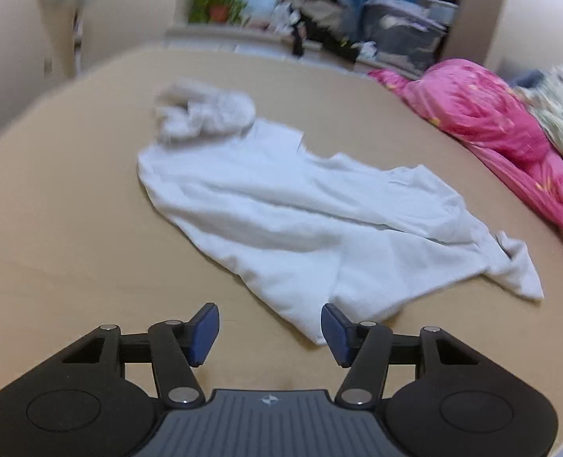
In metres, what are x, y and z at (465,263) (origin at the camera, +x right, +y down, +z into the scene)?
(0.255, 0.046, 0.350)

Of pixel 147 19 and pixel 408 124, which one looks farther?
pixel 147 19

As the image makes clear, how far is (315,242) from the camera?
0.304m

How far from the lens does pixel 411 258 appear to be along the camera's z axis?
324 mm

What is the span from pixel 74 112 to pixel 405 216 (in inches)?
26.13

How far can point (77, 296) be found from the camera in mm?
216

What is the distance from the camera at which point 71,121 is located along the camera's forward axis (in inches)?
17.72

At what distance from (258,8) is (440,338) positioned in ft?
8.411

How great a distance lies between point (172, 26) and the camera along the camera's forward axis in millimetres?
1527

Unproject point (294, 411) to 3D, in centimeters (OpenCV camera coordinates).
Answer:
(0.3, 3.9, 5.5)

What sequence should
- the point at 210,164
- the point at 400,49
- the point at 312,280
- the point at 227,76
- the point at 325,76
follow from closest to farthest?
the point at 312,280
the point at 210,164
the point at 227,76
the point at 325,76
the point at 400,49

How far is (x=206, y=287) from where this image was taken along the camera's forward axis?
0.853ft

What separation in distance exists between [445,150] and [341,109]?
0.352 metres

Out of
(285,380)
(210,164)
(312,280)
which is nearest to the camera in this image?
(285,380)

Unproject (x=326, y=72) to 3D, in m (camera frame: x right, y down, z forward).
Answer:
(0.202, -0.696, 1.177)

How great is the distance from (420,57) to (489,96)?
1.200 meters

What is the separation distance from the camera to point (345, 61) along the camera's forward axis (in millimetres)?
1759

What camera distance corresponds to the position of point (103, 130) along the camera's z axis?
1.444 feet

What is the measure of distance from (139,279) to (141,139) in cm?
29.0

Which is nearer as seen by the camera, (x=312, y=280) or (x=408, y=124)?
(x=312, y=280)

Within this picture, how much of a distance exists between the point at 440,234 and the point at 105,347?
412mm

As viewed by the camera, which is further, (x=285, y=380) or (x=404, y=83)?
(x=404, y=83)

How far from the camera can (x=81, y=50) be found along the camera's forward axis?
1391 millimetres
